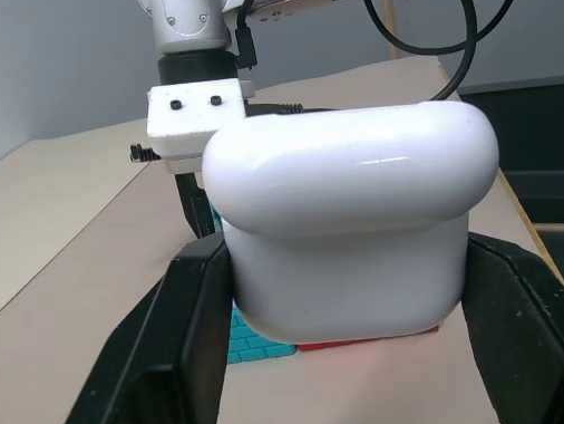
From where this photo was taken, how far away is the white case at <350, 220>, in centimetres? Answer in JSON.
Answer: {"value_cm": 7.5}
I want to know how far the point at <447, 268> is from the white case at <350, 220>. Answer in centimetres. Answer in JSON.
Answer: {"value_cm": 2.5}
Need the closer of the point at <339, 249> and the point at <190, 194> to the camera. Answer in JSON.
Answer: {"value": "point at <339, 249>"}
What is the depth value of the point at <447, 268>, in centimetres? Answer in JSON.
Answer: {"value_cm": 8.4}
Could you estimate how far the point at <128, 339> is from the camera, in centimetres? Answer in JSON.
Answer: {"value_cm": 6.6}
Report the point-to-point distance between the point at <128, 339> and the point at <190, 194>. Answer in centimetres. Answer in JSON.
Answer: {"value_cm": 22.6}
